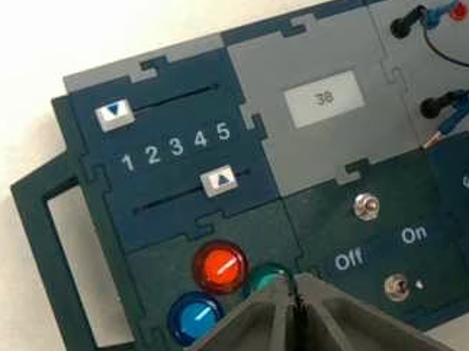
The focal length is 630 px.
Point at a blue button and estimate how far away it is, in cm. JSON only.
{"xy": [195, 315], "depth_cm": 35.5}
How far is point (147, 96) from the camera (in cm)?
37.4
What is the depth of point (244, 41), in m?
0.392
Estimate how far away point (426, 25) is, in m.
0.417
